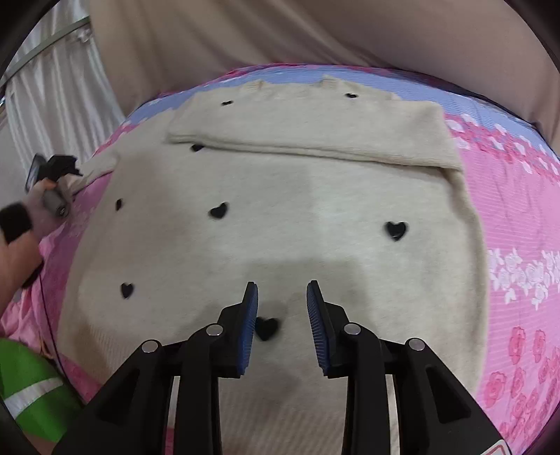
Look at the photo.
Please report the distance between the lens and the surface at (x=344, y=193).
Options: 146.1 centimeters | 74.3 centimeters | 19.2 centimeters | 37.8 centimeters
19.2 centimeters
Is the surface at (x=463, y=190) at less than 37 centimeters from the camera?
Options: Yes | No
Yes
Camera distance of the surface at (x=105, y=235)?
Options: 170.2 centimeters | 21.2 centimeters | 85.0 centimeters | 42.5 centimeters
21.2 centimeters
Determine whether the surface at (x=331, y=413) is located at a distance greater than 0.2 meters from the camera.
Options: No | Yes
No
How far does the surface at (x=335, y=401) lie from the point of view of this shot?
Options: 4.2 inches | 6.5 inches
4.2 inches
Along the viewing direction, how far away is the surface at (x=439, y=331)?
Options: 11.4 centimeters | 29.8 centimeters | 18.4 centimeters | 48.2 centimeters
11.4 centimeters
